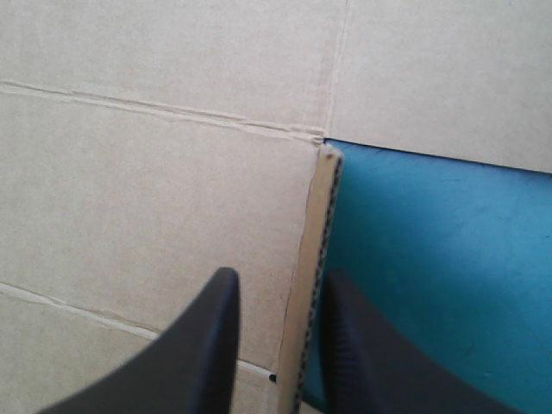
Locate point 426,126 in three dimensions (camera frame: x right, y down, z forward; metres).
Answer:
(0.058, -0.023, 0.163)

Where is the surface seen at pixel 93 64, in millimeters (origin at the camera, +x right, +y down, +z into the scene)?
(-88, -60, 209)

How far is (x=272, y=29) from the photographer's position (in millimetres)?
182

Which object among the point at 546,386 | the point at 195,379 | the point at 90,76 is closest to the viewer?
the point at 195,379

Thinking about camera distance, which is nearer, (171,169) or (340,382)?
(340,382)

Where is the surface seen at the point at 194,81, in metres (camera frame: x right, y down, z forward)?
(-0.036, -0.048, 0.193)

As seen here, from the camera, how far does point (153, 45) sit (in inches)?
7.86

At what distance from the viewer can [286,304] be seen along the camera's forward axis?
17.9 cm

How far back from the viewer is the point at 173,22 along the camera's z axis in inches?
7.74

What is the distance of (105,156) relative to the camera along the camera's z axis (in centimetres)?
20.6

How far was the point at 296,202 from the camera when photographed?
17.8cm

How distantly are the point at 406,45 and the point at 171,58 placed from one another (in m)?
0.103

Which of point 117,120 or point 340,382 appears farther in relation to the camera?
point 117,120

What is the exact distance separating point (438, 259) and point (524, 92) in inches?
2.66

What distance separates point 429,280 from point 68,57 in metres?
0.196

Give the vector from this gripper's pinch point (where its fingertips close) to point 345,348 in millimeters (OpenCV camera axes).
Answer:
(13, 1, -35)

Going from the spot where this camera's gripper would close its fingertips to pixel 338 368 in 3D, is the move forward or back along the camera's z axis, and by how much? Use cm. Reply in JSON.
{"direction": "back", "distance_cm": 2.9}

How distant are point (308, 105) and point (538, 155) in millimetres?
86

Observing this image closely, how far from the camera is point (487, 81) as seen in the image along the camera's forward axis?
0.157m

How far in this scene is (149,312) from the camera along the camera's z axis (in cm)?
19.7

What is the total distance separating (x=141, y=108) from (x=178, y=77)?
23mm

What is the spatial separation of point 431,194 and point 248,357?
0.334ft

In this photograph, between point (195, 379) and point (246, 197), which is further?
point (246, 197)

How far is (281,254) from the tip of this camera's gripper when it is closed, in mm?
58

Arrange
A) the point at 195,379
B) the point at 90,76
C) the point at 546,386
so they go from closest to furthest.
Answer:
the point at 195,379 → the point at 546,386 → the point at 90,76

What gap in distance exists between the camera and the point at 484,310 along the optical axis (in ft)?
0.517

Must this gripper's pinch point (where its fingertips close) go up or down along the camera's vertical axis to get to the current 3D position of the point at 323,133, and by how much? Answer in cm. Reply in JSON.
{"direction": "up", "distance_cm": 5.4}
